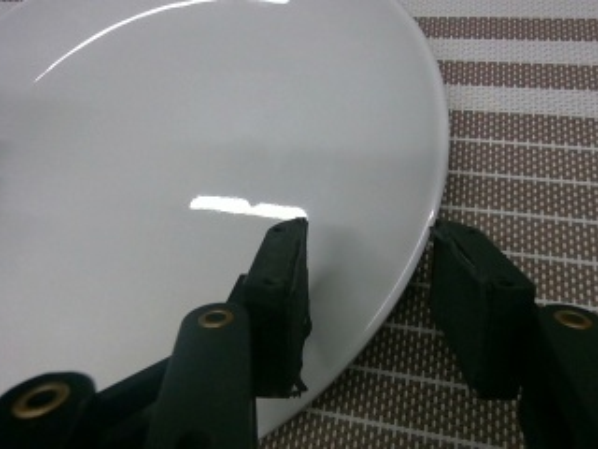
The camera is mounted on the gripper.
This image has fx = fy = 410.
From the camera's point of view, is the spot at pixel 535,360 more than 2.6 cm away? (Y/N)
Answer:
Y
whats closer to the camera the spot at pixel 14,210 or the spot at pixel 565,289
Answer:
spot at pixel 565,289
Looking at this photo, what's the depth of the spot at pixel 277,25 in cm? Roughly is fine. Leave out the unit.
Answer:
16
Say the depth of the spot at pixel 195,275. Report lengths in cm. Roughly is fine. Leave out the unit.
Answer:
11
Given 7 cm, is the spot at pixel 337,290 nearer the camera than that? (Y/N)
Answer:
N
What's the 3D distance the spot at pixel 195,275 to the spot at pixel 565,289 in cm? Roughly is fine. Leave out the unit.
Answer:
10
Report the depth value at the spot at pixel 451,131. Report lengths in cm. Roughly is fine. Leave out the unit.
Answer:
13
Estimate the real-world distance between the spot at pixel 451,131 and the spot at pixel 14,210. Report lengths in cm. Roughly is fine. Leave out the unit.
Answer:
16
